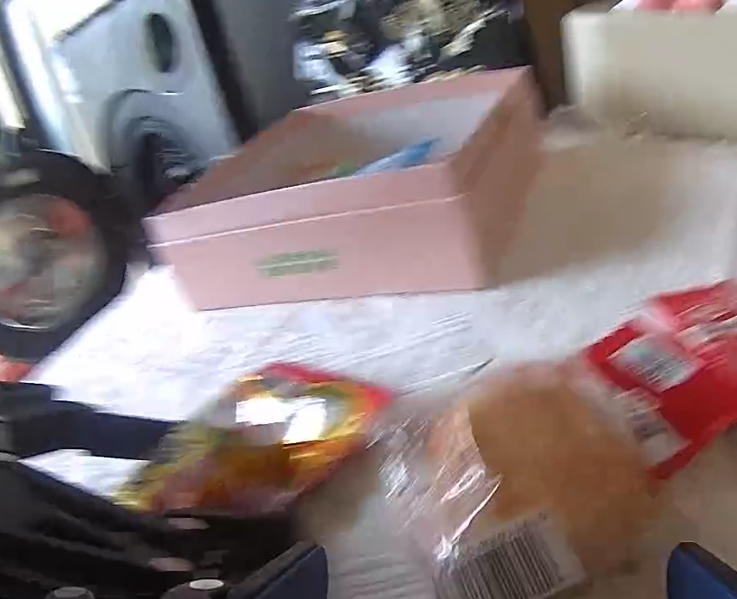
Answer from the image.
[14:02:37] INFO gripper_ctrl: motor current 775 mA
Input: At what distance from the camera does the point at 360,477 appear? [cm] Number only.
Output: 22.0
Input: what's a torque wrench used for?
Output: tightening bolts to a set torque
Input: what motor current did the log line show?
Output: the log line showed a motor current of 775 mA.
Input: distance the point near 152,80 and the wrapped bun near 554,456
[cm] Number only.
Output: 106.8
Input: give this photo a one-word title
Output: snacks
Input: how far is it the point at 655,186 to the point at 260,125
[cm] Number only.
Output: 74.1
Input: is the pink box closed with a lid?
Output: no, it's open
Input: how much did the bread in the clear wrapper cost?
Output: can't tell from the photo
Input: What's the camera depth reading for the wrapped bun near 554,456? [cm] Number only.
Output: 14.8
